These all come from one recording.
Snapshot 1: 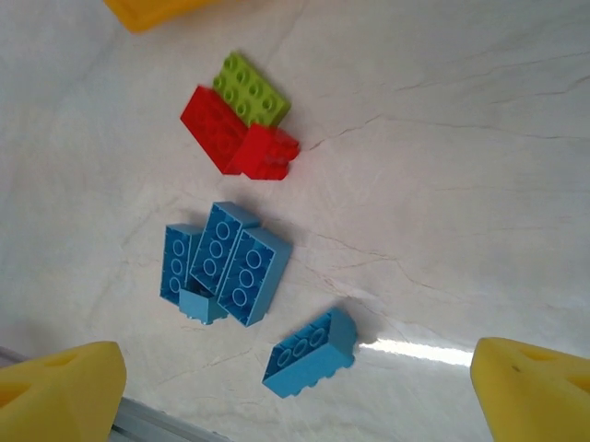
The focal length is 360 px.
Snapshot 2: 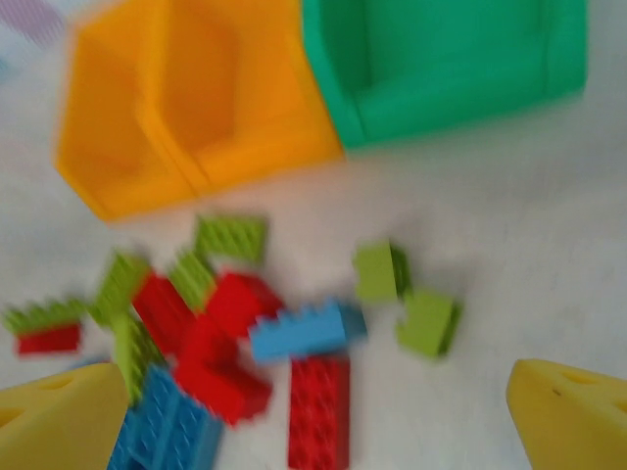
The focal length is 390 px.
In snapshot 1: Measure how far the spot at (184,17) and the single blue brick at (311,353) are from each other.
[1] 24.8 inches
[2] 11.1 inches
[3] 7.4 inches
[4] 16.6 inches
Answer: 2
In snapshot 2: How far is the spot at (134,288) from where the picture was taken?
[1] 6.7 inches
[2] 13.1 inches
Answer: 2
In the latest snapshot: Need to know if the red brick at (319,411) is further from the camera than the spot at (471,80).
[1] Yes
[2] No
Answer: 1
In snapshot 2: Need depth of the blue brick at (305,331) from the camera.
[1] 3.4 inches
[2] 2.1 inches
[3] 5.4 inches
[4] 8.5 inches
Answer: 4
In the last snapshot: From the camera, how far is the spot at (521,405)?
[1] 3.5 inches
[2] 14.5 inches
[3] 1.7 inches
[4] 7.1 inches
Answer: 1
